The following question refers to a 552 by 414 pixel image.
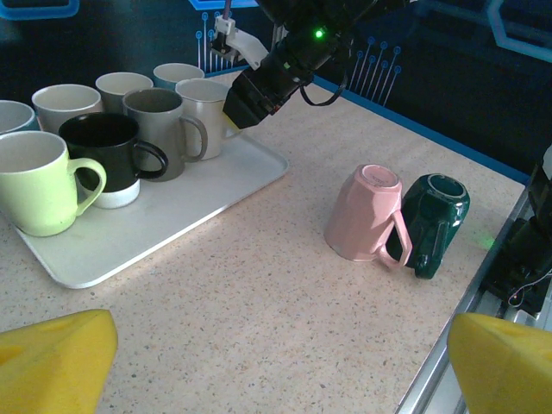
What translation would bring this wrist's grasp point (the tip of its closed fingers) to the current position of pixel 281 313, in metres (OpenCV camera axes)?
(0.005, 0.084, 0.278)

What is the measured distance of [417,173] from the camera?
0.631m

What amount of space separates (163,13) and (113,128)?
409mm

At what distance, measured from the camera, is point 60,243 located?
0.393m

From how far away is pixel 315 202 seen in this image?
0.525m

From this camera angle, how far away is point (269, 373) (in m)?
0.321

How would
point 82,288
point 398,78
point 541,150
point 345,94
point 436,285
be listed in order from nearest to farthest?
1. point 82,288
2. point 436,285
3. point 541,150
4. point 398,78
5. point 345,94

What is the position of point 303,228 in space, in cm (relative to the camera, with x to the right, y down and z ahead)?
(3.9, 3.2, 47.7)

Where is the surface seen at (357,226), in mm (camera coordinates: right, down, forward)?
(100, 24, 412)

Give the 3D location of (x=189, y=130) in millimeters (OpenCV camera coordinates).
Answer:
(-123, -108, 477)

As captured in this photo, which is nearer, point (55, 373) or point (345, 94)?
point (55, 373)

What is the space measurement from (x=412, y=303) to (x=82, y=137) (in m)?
0.458

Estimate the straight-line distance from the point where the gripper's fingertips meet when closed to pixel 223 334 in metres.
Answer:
0.275

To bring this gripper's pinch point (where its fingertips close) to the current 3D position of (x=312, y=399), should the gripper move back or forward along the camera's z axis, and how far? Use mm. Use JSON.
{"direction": "forward", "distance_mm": 216}

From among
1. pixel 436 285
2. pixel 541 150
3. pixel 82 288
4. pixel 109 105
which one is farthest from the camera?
pixel 541 150

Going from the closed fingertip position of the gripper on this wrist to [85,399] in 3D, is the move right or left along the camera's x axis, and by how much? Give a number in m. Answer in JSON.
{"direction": "left", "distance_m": 0.048}

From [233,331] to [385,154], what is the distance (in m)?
0.473

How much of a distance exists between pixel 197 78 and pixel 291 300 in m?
0.416

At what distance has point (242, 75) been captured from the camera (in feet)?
1.396

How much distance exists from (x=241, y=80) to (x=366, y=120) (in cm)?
42.7

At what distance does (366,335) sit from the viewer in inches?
14.39

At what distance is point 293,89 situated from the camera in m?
0.436

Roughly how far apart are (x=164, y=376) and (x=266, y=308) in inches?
4.82

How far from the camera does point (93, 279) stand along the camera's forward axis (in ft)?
1.178

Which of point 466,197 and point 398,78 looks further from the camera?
point 398,78

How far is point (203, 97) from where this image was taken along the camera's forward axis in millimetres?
530

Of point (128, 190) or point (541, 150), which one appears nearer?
point (128, 190)
